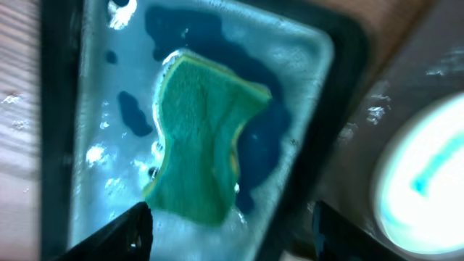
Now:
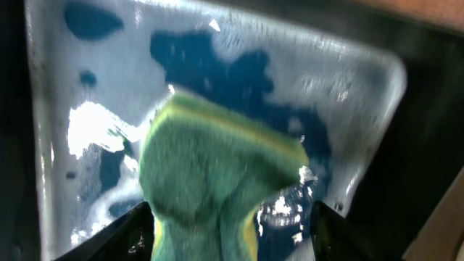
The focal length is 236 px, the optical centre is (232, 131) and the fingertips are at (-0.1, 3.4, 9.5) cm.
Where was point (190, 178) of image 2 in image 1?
[196, 101]
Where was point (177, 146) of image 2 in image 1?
[189, 78]
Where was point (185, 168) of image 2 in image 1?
[193, 94]
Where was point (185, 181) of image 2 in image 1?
[192, 103]
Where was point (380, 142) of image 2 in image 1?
[319, 96]
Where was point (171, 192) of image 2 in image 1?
[183, 111]
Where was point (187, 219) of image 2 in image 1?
[191, 133]
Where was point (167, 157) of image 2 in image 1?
[182, 86]
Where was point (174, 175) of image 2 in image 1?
[186, 98]
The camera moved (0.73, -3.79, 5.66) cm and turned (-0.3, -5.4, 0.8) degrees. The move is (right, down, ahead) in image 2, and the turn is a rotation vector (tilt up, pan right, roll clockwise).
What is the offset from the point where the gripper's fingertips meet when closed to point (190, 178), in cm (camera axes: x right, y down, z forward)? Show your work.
Same point in image 1: (196, 101)
Lens distortion: small
With the camera's turn undone = (196, 101) rotated by (0.3, 5.4, -0.8) degrees = (218, 100)
Shift in y = 100 − 178 = -78 px
Pixels from centre = 100 − 131 = -31 px
Depth = (focal length × move down − pixels from centre × move ahead) ÷ shift = (236 × (-3.79) − (-31) × 5.66) ÷ (-78) = (-894.44 − (-175.46)) ÷ (-78) = -718.98 ÷ (-78) = 9.2 cm
Right of the camera = (x − centre x) × depth ÷ focal length = (190 − 232) × 9.2 ÷ 236 = -1.6 cm
Down from the camera = (y − centre y) × depth ÷ focal length = (178 − 131) × 9.2 ÷ 236 = 1.8 cm
From the fingertips = (right, down, depth) − fingertips = (-1.6, 1.8, 9.2) − (-0.1, 3.4, 9.5) = (-1.5, -1.6, -0.3) cm
Between the fingers? maybe
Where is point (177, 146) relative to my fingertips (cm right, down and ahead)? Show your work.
Same point in image 1: (189, 78)
Lens distortion: small
With the camera's turn undone = (189, 78) rotated by (0.3, 5.4, -0.8) degrees = (211, 78)
Shift in y = 78 − 146 = -68 px
Pixels from centre = 78 − 131 = -53 px
Depth = (focal length × move down − pixels from centre × move ahead) ÷ shift = (236 × (-3.79) − (-53) × 5.66) ÷ (-68) = (-894.44 − (-299.98)) ÷ (-68) = -594.46 ÷ (-68) = 8.7 cm
Right of the camera = (x − centre x) × depth ÷ focal length = (177 − 232) × 8.7 ÷ 236 = -2.0 cm
Down from the camera = (y − centre y) × depth ÷ focal length = (146 − 131) × 8.7 ÷ 236 = 0.6 cm
From the fingertips = (right, down, depth) − fingertips = (-2.0, 0.6, 8.7) − (-0.1, 3.4, 9.5) = (-1.9, -2.8, -0.8) cm
Between the fingers? no
